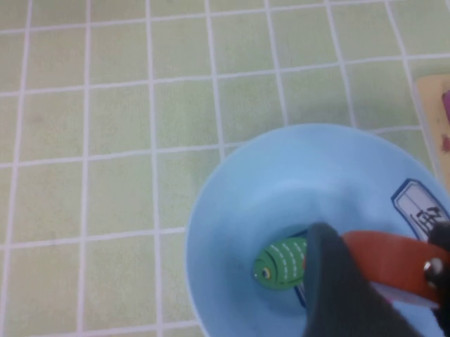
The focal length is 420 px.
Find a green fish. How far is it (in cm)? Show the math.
Location: (282, 262)
Edge pixels: (276, 289), (281, 240)
Apparent size = sqrt((281 - 276)^2 + (289 - 240)^2) = 49 px
Actual size: about 2.4 cm
Depth = focal length * actual size / apparent size = 420 * 2.4 / 49 = 20.6 cm
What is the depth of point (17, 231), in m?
0.233
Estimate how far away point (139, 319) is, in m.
0.214
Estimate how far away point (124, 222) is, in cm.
23.3
